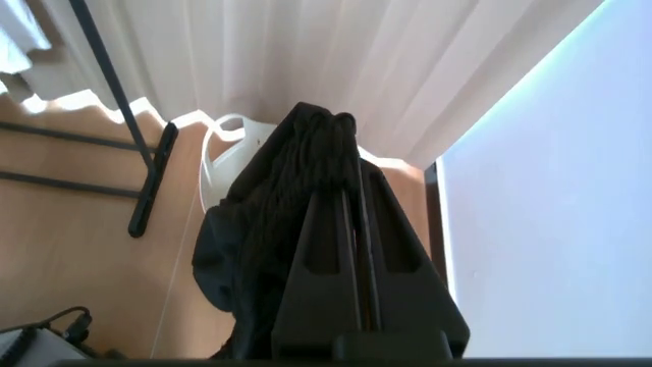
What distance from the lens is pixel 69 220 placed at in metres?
0.954

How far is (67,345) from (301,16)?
2.677 ft

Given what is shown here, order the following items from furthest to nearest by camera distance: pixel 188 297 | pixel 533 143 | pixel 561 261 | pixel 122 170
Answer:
pixel 122 170 > pixel 188 297 > pixel 533 143 > pixel 561 261

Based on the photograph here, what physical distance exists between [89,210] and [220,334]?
0.537 metres

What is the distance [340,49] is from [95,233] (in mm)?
864

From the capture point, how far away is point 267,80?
38.98 inches

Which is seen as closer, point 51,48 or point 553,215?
point 553,215

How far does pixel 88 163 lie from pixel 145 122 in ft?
0.738

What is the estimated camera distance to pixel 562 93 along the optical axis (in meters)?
0.747

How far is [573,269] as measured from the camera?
2.165ft

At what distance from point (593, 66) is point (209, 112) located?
3.500ft

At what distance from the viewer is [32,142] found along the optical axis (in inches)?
40.63

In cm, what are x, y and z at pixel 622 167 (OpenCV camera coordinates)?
(54.2, -3.1, 59.7)

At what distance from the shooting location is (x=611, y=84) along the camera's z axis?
64.1 cm

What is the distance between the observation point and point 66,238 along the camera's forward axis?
932 mm

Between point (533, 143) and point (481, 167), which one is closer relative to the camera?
point (533, 143)

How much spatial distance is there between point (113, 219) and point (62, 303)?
9.70 inches

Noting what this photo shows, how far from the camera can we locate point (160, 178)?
1.070 meters

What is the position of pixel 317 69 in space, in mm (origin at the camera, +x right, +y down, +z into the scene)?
(-19, -318, 921)

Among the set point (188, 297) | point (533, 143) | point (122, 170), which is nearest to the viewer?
point (533, 143)

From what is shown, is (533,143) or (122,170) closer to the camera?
(533,143)

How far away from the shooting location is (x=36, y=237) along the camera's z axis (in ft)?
3.008

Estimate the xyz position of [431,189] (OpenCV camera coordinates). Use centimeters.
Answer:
(40.8, 1.6, 126.6)
